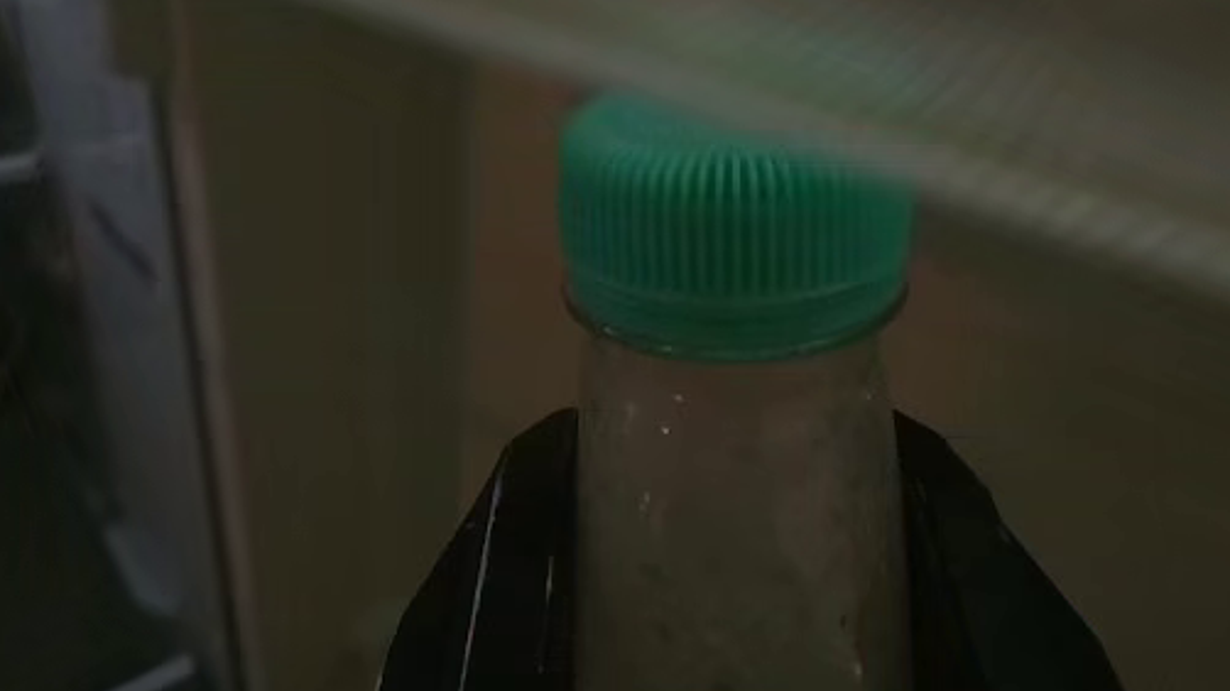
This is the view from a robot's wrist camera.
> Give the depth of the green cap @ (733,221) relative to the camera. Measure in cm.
Approx. 6.9 centimeters.
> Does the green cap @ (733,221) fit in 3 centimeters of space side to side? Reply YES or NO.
YES.
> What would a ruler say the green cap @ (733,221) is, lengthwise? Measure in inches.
Approx. 1.1 inches.
